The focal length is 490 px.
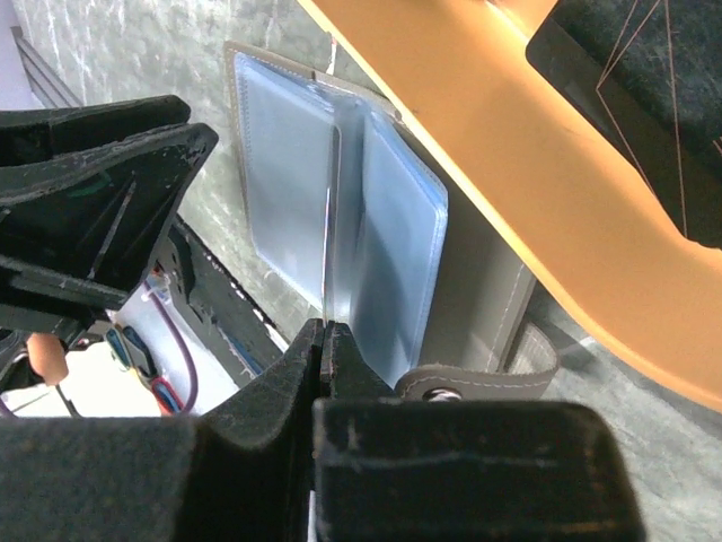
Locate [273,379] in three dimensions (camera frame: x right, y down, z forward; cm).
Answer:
(-1.7, 2.2, 9.6)

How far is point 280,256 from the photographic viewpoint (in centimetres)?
22.6

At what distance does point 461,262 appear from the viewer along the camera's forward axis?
156 millimetres

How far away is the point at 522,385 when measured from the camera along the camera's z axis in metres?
0.129

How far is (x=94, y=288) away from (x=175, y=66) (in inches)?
5.53

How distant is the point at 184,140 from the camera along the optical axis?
0.655 ft

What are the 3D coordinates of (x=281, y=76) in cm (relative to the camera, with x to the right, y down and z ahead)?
(-2.8, -6.9, 17.3)

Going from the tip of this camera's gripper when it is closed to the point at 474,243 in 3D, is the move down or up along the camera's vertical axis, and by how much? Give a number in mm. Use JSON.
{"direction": "up", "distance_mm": 26}

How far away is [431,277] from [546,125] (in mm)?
58

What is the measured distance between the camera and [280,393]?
0.291 feet

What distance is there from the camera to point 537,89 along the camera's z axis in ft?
0.352

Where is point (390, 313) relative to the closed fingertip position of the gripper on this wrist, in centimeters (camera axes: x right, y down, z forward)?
(2.0, -0.3, 2.7)

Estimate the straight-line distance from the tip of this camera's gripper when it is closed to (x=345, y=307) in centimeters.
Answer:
5.9

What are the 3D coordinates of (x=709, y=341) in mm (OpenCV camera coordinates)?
(56, 11, 80)

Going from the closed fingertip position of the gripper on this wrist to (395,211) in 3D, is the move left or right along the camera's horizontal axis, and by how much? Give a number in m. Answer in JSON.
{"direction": "right", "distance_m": 0.021}

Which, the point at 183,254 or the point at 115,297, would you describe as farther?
the point at 183,254

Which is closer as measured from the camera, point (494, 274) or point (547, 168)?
point (547, 168)

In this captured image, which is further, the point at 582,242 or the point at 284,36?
the point at 284,36

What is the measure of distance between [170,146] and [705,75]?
0.177m

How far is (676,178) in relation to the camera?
9.4 centimetres

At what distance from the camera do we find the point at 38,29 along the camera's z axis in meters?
0.457

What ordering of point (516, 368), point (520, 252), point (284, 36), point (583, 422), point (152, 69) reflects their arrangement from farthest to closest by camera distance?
point (152, 69) > point (284, 36) > point (516, 368) > point (520, 252) > point (583, 422)

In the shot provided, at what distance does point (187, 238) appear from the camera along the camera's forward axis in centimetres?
36.0

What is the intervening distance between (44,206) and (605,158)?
0.176 meters

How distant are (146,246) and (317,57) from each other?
4.25 inches

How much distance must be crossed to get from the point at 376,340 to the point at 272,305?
0.120m

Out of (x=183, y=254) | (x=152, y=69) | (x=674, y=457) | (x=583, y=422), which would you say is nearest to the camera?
(x=583, y=422)
